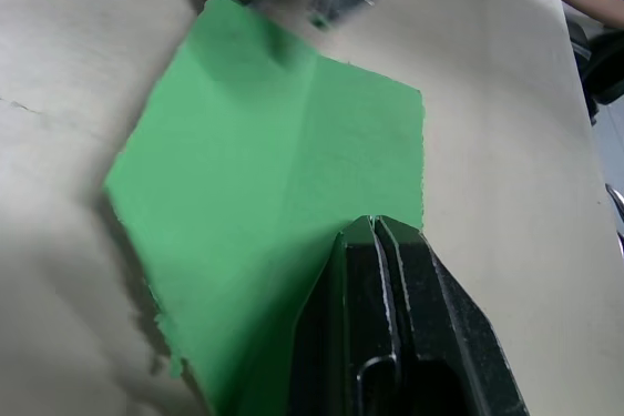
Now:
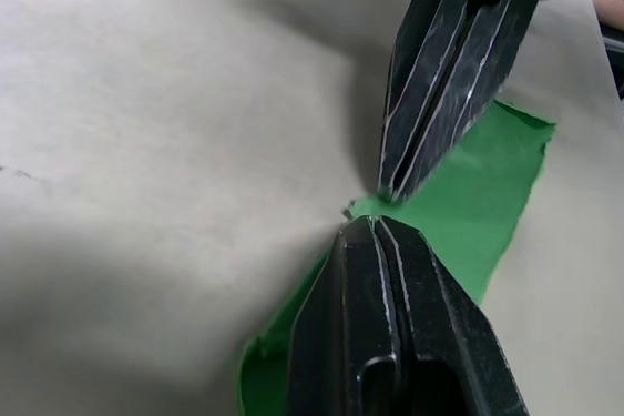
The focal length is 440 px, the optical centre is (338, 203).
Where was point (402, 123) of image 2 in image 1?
moved
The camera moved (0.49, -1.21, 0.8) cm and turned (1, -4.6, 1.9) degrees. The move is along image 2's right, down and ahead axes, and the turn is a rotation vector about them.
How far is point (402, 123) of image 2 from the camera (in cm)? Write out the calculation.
Same point in image 1: it moved, so can't triangulate
Depth ~ 10.4 cm
